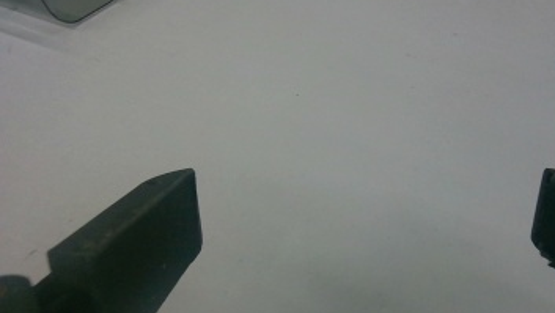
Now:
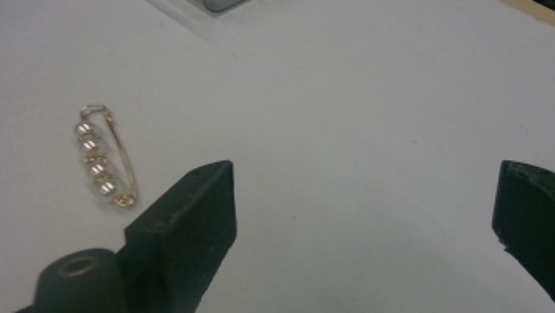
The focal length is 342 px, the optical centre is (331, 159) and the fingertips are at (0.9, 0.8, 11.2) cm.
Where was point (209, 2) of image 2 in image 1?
[62, 14]
